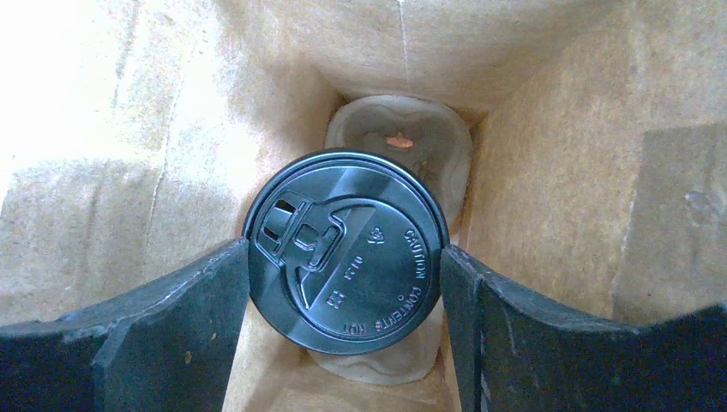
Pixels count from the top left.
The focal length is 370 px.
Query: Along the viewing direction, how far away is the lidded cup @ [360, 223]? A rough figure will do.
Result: 14 cm
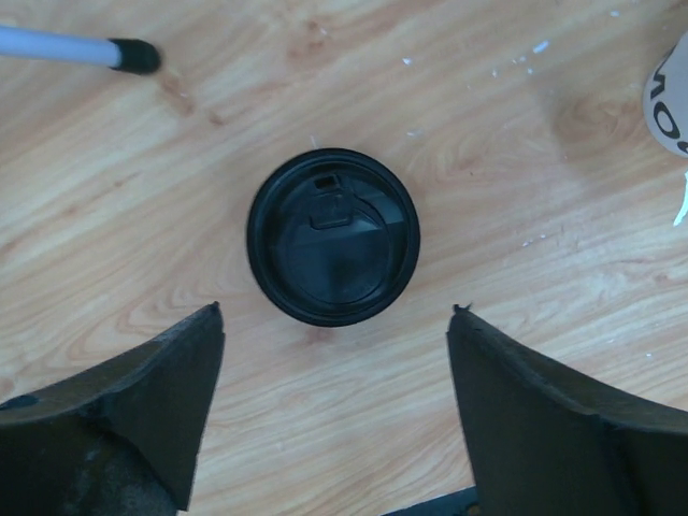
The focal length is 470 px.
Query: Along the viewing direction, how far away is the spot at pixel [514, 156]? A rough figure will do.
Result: 25 cm
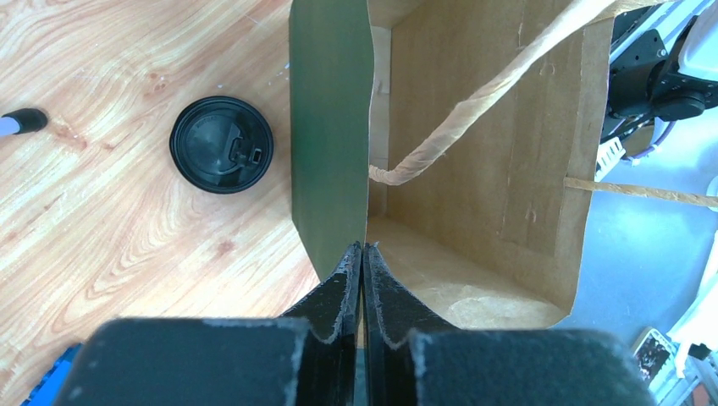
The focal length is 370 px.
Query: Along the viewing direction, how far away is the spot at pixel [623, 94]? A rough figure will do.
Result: 46 cm
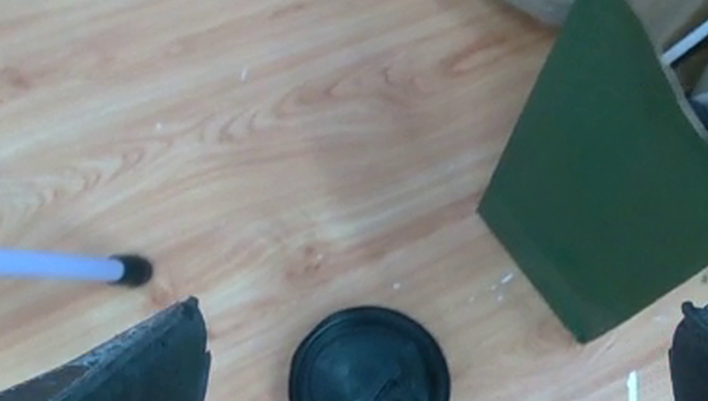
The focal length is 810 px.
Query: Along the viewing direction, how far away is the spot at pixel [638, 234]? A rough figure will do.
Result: 33 cm
